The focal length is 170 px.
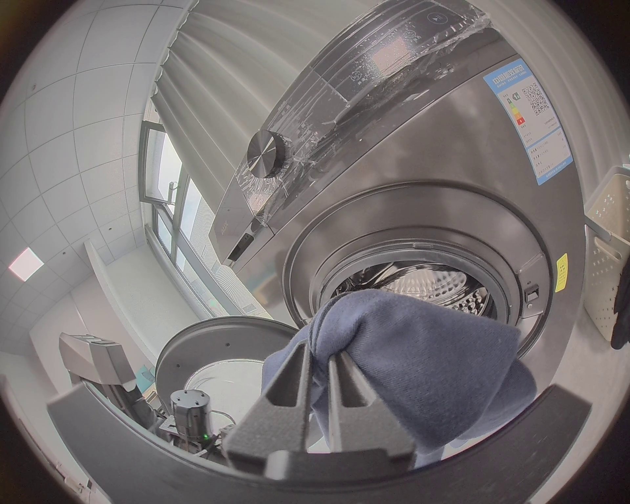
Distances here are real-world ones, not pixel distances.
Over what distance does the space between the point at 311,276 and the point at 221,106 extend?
3.614ft

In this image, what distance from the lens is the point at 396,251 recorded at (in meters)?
0.185

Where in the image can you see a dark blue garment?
(420, 367)

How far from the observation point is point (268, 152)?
0.173 m

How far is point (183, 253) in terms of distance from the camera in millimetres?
2253

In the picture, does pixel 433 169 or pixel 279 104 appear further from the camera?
pixel 279 104

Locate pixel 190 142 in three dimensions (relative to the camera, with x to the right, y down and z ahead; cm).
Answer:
(-89.9, -78.4, 92.1)

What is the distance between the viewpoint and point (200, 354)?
0.869 ft

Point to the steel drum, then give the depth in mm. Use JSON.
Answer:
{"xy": [426, 285], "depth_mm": 484}

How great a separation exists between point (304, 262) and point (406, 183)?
0.181 metres

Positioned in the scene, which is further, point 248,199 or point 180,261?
point 180,261

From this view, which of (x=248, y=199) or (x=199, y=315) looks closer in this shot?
(x=248, y=199)

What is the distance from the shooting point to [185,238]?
2284 millimetres

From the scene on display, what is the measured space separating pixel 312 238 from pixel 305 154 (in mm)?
110

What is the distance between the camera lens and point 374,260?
0.203 m

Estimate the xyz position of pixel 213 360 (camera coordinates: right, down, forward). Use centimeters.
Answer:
(-20.3, 21.7, 27.2)

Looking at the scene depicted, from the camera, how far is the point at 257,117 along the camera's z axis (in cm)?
67.0

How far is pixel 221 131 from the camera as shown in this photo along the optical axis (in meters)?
0.786

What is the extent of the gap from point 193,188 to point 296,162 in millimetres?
2052

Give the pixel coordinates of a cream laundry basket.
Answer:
[610,256]
